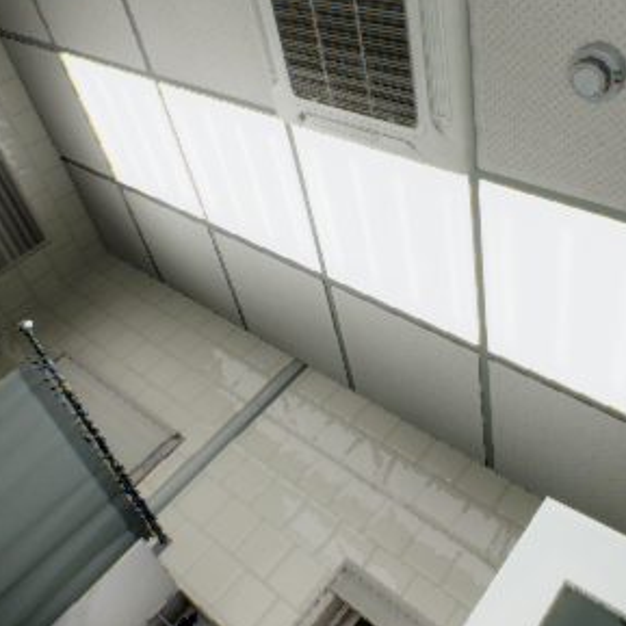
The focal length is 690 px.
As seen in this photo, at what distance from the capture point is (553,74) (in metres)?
2.01

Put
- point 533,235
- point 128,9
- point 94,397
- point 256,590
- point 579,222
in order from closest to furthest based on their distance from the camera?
point 579,222 < point 533,235 < point 128,9 < point 256,590 < point 94,397

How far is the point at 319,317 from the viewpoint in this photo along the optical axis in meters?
4.13

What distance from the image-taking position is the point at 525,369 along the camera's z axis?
121 inches

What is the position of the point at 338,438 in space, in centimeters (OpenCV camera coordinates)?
(17, 74, 426)

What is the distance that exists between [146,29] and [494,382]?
8.03 ft

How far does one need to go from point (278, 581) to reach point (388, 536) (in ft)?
2.01

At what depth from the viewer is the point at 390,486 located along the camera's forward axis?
3962 millimetres

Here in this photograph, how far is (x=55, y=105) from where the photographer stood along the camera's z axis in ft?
15.9

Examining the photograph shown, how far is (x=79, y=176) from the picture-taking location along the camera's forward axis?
5.42m

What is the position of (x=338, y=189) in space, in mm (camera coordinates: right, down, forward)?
(129, -580, 3170)

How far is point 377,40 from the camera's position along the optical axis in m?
2.32

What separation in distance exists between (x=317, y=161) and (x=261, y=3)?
30.0 inches

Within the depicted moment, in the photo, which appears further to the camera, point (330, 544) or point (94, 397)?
point (94, 397)

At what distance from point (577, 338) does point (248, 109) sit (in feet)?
6.02

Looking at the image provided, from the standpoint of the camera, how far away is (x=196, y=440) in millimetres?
4482

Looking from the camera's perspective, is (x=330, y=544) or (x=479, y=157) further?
(x=330, y=544)

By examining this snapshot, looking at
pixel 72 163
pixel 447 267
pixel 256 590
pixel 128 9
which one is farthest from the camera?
pixel 72 163

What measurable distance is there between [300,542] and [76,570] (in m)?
1.14

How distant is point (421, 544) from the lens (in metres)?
3.69

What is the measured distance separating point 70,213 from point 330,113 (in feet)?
11.7

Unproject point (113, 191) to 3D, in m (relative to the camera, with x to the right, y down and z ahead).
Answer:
(-1.43, -0.90, 5.12)

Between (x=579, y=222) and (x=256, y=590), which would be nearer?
(x=579, y=222)
